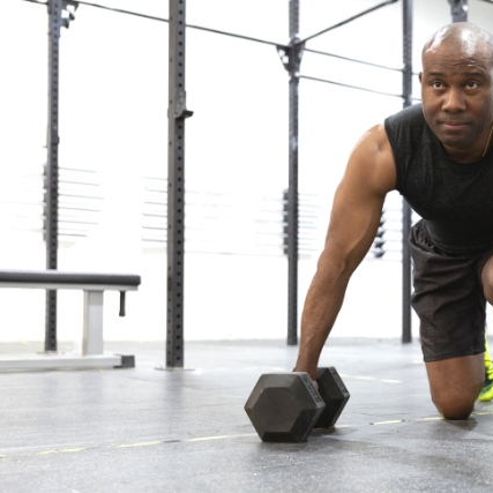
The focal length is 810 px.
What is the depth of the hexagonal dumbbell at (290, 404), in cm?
174.3
